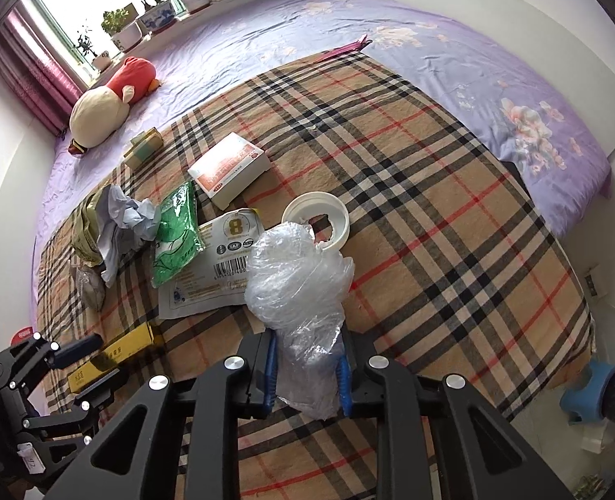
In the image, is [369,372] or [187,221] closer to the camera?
[369,372]

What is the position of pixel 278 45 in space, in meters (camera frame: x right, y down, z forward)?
(-0.114, -0.789, 0.743)

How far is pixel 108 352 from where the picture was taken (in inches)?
5.49

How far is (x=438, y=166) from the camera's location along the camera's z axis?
154 millimetres

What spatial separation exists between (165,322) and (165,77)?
1.245 metres

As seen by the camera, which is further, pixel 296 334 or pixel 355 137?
pixel 355 137

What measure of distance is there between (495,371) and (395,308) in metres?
0.074

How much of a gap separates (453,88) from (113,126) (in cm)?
126.6

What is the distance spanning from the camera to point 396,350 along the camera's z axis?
121mm

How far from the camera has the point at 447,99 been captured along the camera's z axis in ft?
1.632

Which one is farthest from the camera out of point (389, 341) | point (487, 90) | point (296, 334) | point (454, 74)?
point (454, 74)

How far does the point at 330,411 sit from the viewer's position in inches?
3.96

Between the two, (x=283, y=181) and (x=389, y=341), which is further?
(x=283, y=181)

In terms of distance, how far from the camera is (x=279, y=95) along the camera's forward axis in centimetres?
21.8

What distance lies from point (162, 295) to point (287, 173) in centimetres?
12.5

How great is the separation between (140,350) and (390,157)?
222mm

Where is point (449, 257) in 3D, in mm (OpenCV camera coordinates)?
(83, 5, 131)

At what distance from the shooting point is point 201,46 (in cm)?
90.9

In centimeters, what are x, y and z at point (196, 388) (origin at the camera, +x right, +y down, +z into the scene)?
(-3.6, 4.5, 6.9)

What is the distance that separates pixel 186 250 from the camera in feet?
0.461

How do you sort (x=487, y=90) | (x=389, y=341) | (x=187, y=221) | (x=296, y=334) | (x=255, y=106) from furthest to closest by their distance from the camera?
(x=487, y=90) > (x=255, y=106) > (x=187, y=221) > (x=389, y=341) > (x=296, y=334)

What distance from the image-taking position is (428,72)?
546 mm

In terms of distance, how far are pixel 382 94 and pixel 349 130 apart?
0.062 metres
